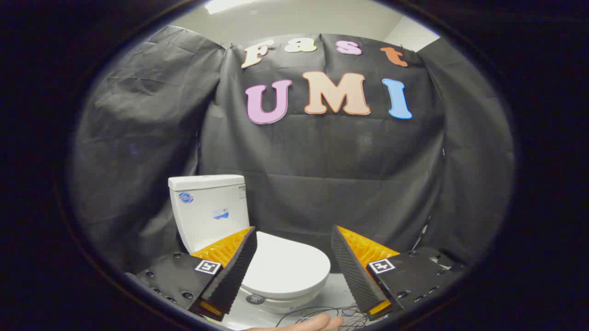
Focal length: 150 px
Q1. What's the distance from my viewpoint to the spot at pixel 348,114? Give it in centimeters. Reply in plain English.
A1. The spot at pixel 348,114 sits 71.4 cm from the camera.

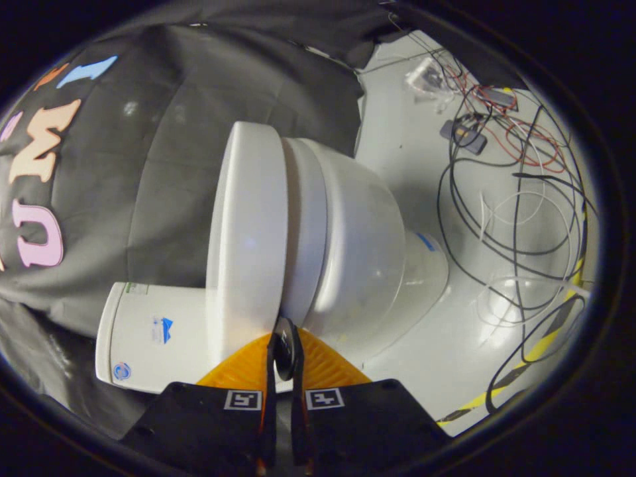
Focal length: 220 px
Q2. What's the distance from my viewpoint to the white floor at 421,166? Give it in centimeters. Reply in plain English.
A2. The white floor at 421,166 sits 47.8 cm from the camera.

